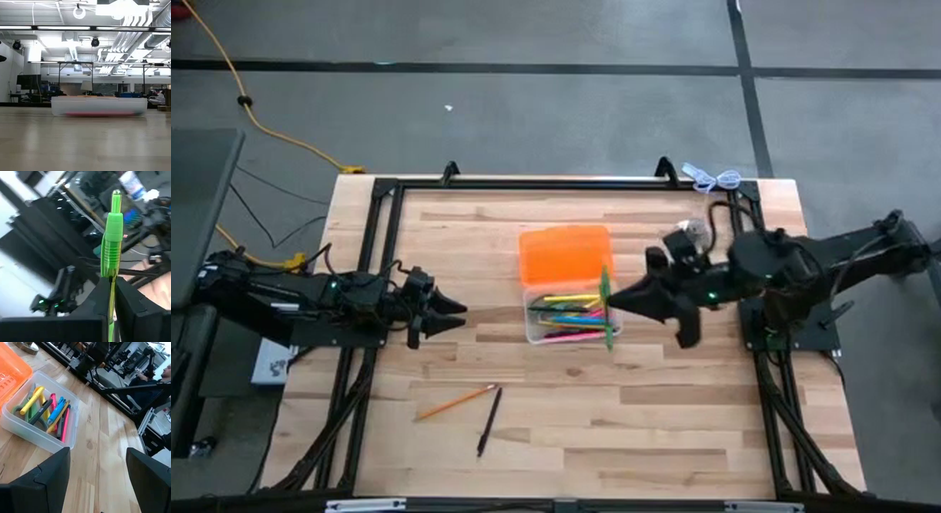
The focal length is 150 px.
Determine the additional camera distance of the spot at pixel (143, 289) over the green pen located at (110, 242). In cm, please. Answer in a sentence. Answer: That's about 57.8 centimetres.
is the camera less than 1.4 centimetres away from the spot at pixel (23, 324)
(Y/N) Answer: N.
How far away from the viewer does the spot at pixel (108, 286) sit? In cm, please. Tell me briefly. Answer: About 8.5 centimetres from the camera.
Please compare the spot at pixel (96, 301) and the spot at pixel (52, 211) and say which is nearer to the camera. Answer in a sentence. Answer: The spot at pixel (96, 301) is closest.
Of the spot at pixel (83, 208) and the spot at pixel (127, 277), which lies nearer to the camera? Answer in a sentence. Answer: The nearer one is the spot at pixel (127, 277).
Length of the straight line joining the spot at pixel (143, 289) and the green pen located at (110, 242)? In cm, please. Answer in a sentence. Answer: My estimate is 64.8 centimetres.
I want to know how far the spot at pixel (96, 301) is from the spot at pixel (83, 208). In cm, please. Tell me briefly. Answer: Roughly 372.1 centimetres in a straight line.
